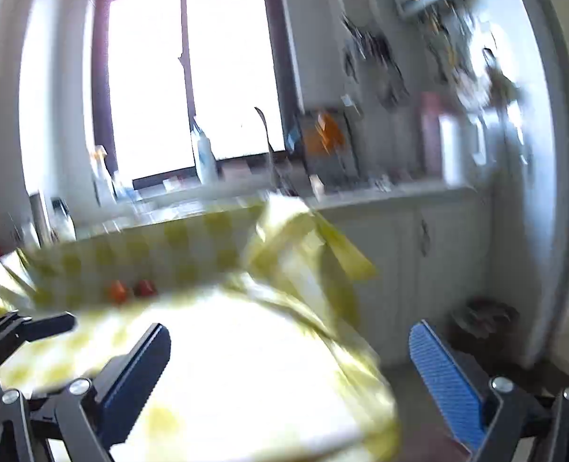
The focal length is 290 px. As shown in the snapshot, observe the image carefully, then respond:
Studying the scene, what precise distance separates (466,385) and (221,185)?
130.9 cm

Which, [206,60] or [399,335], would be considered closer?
[399,335]

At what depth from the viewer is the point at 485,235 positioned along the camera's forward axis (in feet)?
3.25

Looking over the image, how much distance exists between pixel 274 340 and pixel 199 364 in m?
0.12

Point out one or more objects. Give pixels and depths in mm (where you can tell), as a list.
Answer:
- cluttered counter (387,190): 920 mm
- red fruit (145,288): 623 mm
- orange fruit (118,292): 591 mm
- bright window (189,74)

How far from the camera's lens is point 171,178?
1335 mm

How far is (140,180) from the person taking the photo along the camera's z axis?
1299mm

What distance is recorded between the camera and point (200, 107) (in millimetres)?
1303

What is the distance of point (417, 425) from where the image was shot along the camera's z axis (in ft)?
2.42

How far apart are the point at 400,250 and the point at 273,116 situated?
919 millimetres

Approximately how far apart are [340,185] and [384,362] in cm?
75.6

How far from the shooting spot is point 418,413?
786 millimetres

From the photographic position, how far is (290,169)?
4.126 feet

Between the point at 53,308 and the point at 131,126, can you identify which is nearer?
the point at 53,308

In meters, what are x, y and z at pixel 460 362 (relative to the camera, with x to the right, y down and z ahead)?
(0.056, 0.041, 0.073)

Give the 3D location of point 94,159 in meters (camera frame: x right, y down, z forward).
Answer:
(-0.921, -0.358, 1.159)

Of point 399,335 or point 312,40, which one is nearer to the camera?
point 399,335

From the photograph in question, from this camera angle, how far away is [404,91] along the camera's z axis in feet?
3.65
